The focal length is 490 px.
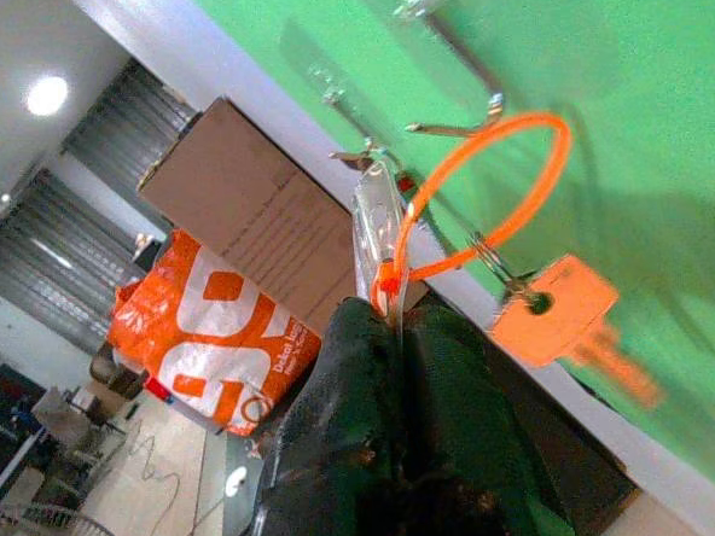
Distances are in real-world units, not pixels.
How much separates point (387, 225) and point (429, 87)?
3.3cm

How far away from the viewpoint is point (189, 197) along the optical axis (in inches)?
24.41

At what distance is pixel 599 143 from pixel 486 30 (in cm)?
2.7

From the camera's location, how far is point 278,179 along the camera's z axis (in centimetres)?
63.0

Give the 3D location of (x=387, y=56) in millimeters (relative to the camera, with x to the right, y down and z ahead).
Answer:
(7, -51, 116)

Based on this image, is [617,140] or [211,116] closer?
[617,140]

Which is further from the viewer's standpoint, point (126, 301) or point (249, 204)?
point (126, 301)

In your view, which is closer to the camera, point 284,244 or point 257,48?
point 257,48

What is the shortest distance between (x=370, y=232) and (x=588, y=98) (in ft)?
0.182

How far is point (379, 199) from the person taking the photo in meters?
0.122

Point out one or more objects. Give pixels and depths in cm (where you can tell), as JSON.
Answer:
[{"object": "metal wall hook", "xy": [470, 63], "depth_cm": 8.9}, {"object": "orange key", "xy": [570, 306]}]

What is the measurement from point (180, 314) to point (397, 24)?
0.751 meters

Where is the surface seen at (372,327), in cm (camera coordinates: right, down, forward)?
(0.2, 1.0, 7.9)

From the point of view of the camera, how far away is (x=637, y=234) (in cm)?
9.8

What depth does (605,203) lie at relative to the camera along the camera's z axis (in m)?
0.098

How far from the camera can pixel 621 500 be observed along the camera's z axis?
784mm

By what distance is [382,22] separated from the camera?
0.105 m

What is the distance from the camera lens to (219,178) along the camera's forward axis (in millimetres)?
620
